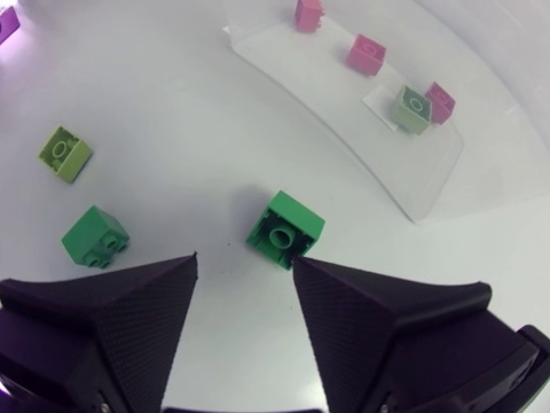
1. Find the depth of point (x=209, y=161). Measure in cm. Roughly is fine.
I'd estimate 17 cm.
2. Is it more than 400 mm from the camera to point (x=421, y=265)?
no
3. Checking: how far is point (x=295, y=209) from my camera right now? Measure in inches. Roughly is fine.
Depth: 5 in.
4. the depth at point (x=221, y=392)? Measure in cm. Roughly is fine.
Around 13 cm.
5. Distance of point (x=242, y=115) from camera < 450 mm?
yes
